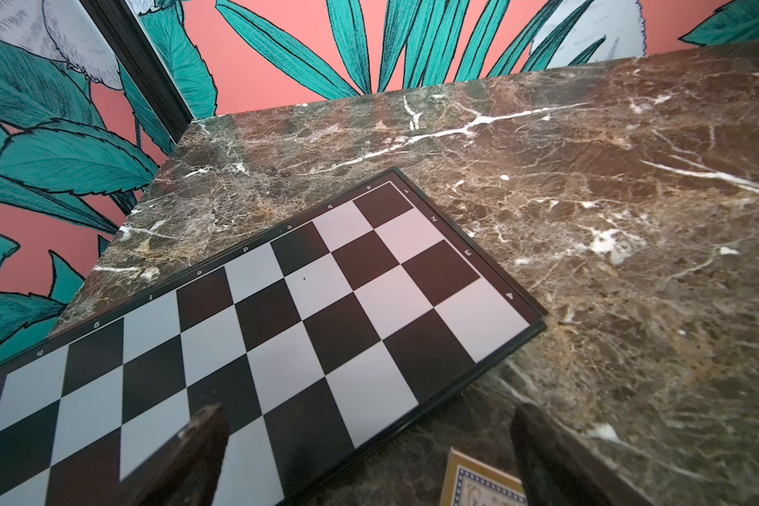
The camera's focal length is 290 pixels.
Which way must you shift to be aligned with the checkerboard card: left or right?
A) left
B) right
A
How far away along the pointing direction is the checkerboard card from the gripper fingertips?
A) 0.8 in
B) 2.4 in
C) 1.4 in
B
